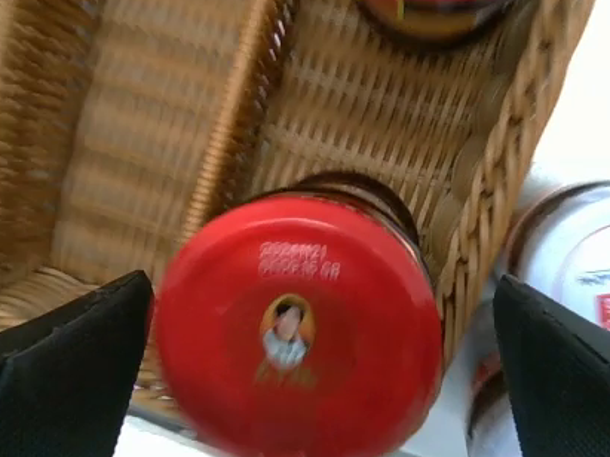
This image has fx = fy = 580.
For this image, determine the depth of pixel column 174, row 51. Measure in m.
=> 0.257 m
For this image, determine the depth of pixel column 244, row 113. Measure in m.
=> 0.217 m
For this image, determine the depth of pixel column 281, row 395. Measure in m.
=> 0.119 m
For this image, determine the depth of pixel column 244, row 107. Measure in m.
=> 0.214 m
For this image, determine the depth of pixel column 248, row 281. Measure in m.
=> 0.115 m
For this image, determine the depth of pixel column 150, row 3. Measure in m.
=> 0.255 m
